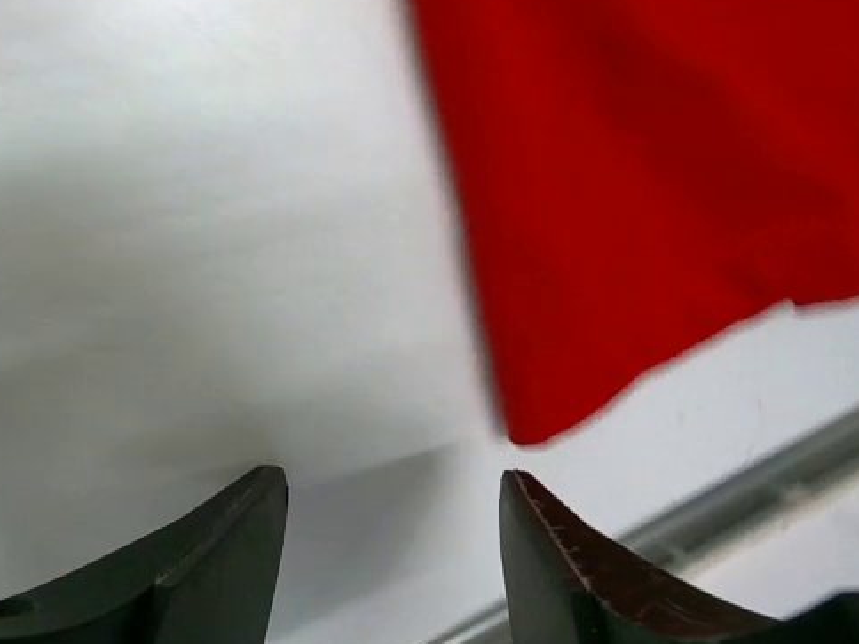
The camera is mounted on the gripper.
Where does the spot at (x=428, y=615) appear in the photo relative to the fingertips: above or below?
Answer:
below
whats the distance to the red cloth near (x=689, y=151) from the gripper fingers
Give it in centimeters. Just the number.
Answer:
10.5
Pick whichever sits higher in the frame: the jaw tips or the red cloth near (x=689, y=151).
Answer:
the red cloth near (x=689, y=151)
